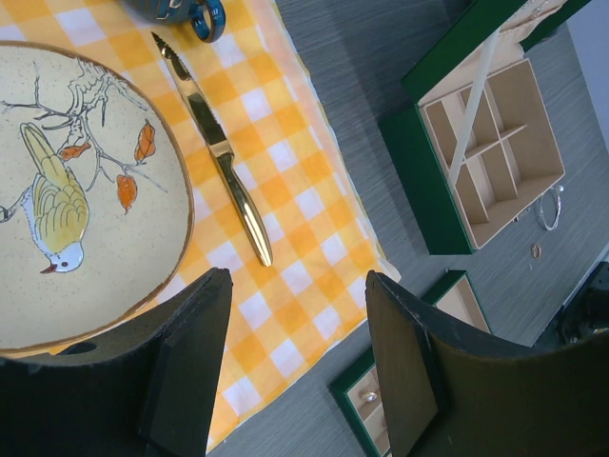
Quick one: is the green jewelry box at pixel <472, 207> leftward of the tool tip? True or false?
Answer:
false
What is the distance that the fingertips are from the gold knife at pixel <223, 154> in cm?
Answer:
20.5
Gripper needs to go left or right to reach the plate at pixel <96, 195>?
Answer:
left
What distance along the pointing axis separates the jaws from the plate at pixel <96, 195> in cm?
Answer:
11.1
